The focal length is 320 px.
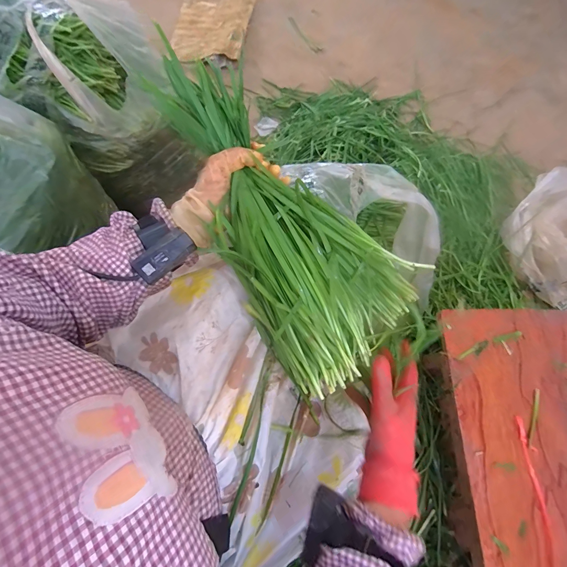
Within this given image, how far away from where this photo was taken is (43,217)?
55.6cm

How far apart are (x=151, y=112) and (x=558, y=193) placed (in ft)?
4.049

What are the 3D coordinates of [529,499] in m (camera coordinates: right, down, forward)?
(0.384, 0.338, 0.495)

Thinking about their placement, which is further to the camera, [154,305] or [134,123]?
[134,123]

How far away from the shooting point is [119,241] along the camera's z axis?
36.6 centimetres

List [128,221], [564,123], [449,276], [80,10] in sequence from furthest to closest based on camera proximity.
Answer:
[564,123] > [449,276] > [80,10] > [128,221]

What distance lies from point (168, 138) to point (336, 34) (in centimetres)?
107.4

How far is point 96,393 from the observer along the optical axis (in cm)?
23.4

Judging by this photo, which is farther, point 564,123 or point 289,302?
point 564,123

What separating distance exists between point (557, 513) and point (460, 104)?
1.351 metres

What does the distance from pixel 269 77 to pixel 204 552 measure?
1500 millimetres

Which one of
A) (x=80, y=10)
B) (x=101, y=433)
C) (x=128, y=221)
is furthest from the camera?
(x=80, y=10)

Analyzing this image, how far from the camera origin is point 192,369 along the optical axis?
0.382 meters

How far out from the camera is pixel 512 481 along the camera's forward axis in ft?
1.638

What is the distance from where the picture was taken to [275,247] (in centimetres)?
37.4

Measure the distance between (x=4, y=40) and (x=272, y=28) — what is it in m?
1.087

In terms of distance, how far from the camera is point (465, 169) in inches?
43.45

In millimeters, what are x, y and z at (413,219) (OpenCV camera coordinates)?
(309, -153, 754)

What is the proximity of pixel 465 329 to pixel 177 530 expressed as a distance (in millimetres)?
536

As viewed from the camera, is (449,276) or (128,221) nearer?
(128,221)

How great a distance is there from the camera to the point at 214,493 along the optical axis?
0.326 meters

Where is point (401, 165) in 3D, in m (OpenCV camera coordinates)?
(0.388, -0.390, 1.046)

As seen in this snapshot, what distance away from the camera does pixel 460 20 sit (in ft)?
4.812
